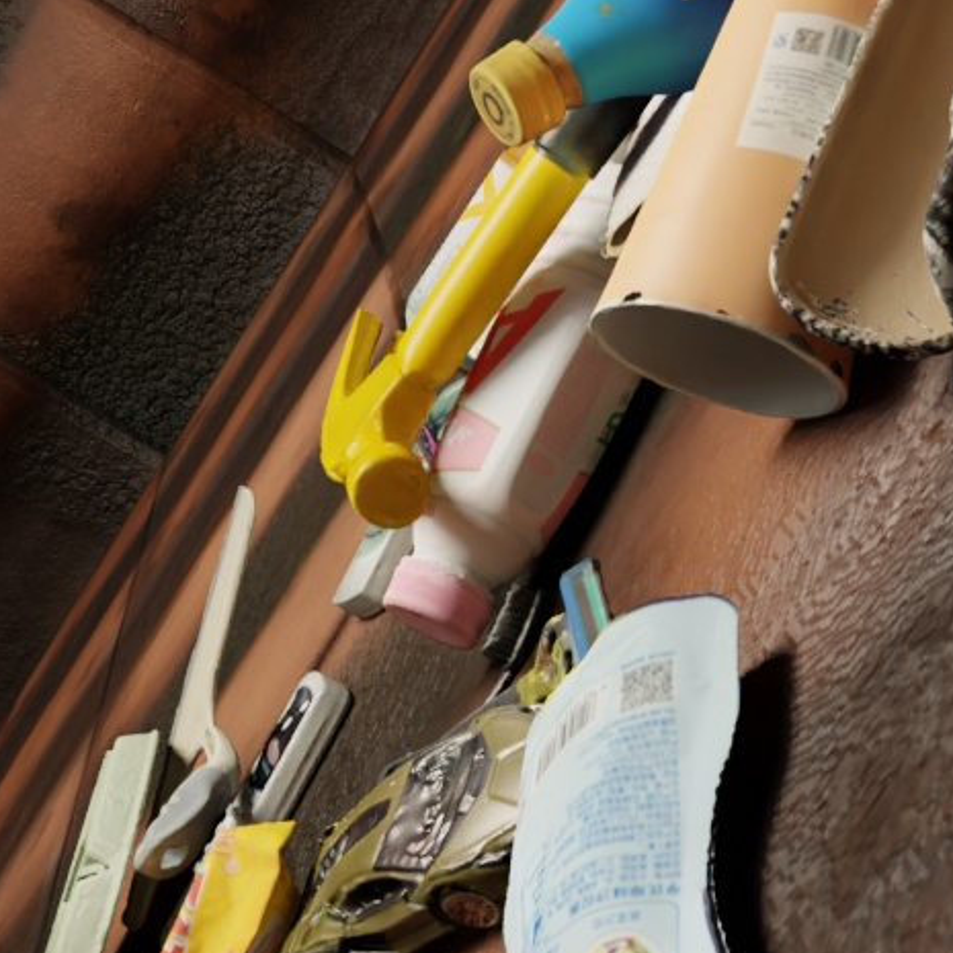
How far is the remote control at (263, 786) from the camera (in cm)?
90.0
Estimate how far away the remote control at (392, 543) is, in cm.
98.1
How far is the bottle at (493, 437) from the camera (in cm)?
73.8
